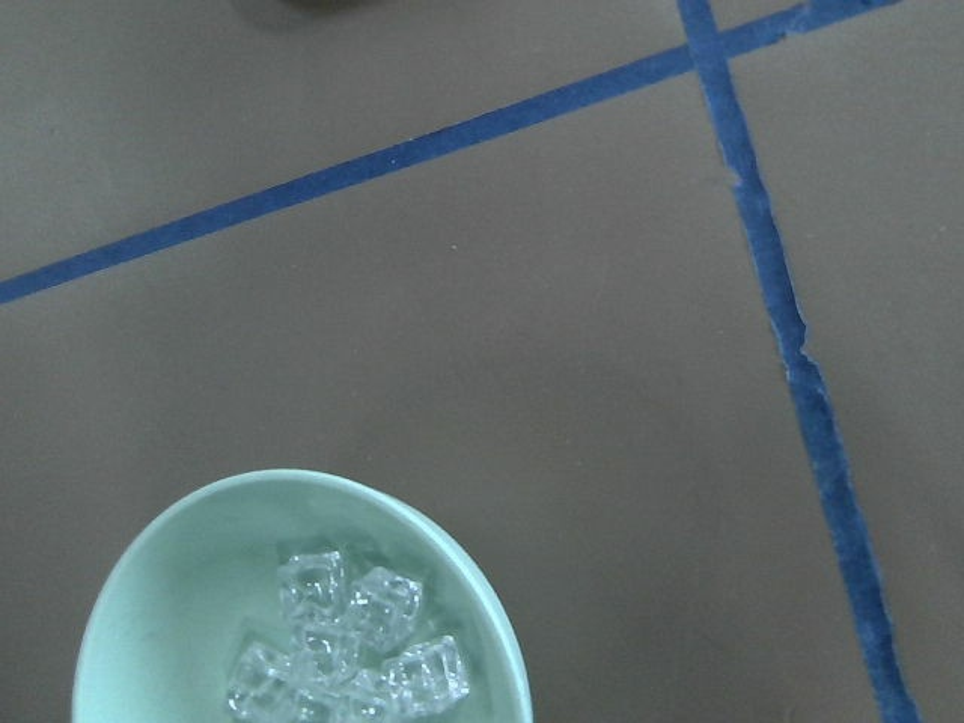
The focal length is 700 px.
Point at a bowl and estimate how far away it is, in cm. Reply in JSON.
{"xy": [192, 588], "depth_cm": 22.7}
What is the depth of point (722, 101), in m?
0.228
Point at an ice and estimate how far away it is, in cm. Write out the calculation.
Pixel: (427, 681)
Opposite edges: (389, 691), (463, 666)
Size in the image = sqrt((463 - 389)**2 + (691 - 666)**2) = 78 px
True size ~ 2.5 cm
Distance = focal length * true size / size in the image = 700 * 2.5 / 78 = 22.4 cm
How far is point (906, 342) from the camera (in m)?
0.206
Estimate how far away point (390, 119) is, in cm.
26.2
